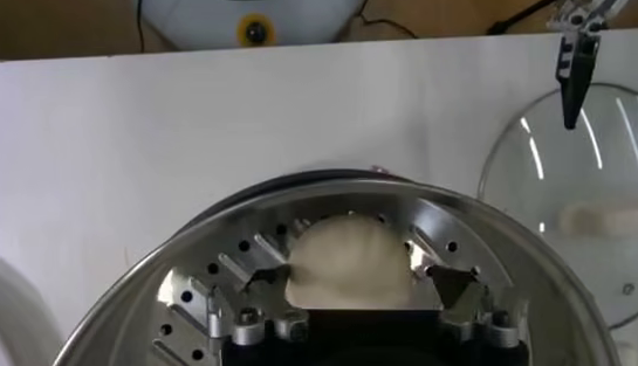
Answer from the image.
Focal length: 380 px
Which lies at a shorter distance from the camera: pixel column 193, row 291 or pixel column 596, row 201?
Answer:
pixel column 193, row 291
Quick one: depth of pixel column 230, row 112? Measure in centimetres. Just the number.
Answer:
38
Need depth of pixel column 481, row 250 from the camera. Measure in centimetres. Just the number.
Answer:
26
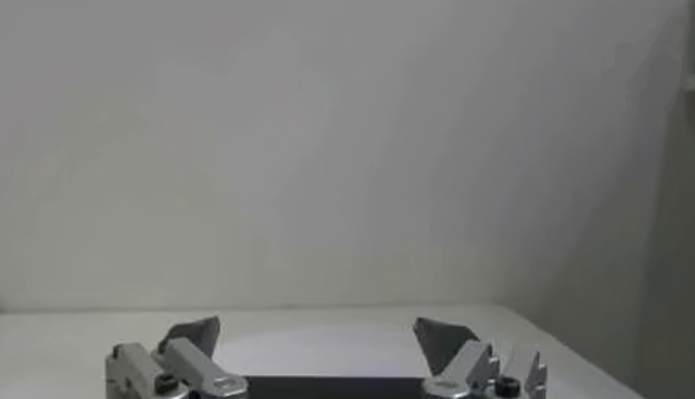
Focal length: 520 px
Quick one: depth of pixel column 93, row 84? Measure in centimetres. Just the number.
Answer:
57
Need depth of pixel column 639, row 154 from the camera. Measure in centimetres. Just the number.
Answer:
67
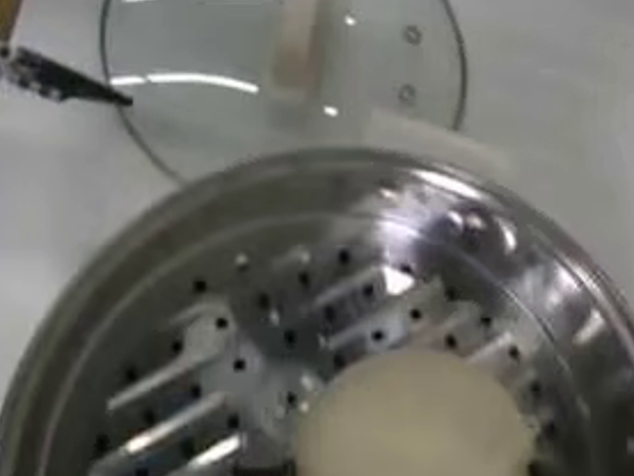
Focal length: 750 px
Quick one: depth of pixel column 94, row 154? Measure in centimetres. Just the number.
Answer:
56
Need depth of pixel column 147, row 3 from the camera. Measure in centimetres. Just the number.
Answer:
59
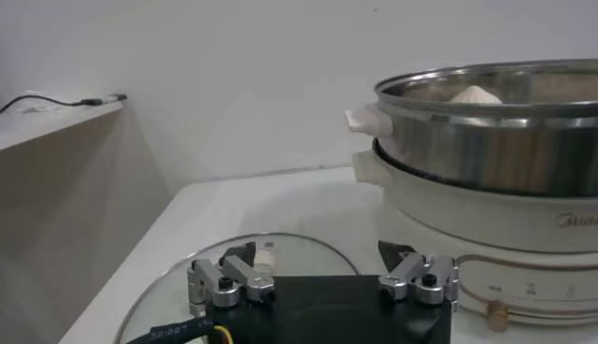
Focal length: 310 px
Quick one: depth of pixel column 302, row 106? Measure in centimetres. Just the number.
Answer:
67
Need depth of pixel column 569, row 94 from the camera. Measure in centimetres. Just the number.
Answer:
40
